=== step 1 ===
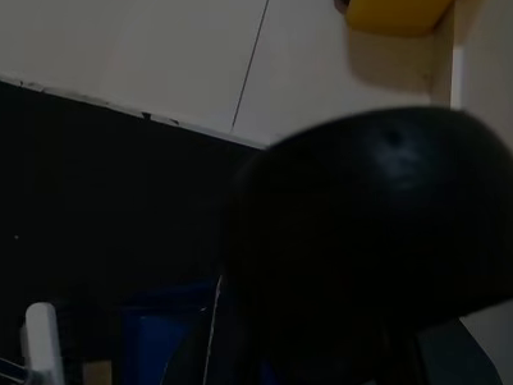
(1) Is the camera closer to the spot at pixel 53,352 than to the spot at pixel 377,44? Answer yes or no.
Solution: yes
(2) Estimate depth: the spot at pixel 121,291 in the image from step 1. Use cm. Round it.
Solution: 72 centimetres
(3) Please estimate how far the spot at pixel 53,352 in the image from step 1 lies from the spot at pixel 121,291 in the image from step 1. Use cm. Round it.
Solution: 13 centimetres
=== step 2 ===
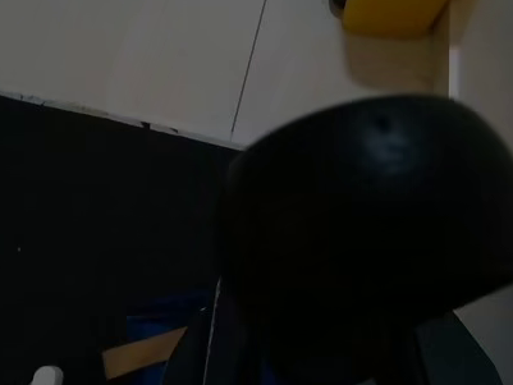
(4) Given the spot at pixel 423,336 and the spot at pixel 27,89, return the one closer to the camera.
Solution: the spot at pixel 423,336
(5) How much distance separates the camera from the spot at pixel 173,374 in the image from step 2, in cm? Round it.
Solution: 8 centimetres
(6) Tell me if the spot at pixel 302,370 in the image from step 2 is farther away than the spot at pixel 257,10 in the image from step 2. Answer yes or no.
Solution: no
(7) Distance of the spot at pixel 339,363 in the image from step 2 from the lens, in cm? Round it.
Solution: 8 centimetres
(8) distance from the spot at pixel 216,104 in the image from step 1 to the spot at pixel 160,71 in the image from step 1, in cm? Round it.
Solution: 11 centimetres
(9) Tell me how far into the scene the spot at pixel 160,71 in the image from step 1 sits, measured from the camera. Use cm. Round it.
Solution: 87 centimetres
